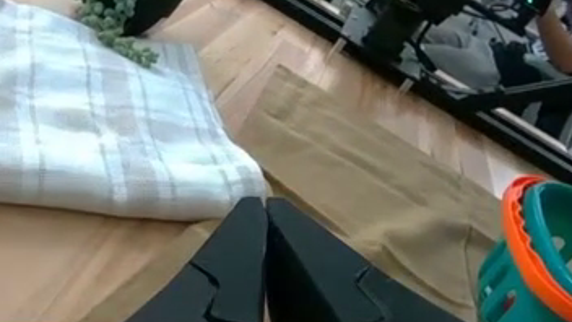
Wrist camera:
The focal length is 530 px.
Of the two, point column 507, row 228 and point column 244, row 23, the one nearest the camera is point column 507, row 228.
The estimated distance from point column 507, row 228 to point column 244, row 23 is 39.9 cm.
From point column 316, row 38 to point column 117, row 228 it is 51.5 cm.
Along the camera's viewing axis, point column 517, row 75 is 201.7 cm out.
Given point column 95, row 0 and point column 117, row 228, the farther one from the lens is point column 95, row 0.
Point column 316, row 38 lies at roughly 74.4 cm from the camera.
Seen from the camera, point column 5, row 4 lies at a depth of 36.7 cm.
